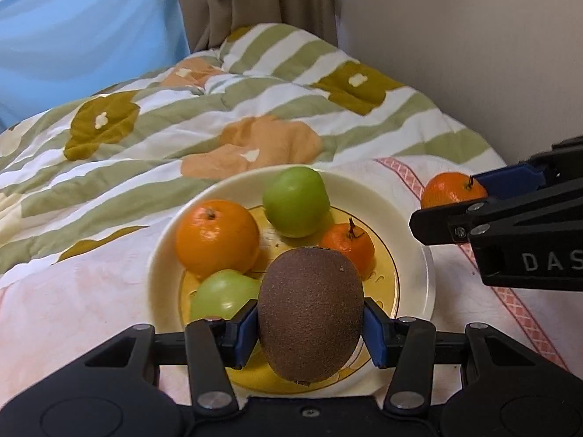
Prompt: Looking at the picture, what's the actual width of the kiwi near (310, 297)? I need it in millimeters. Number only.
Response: 43

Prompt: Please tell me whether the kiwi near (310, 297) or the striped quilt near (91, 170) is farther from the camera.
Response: striped quilt

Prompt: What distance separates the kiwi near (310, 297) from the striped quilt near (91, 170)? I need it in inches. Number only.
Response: 27.8

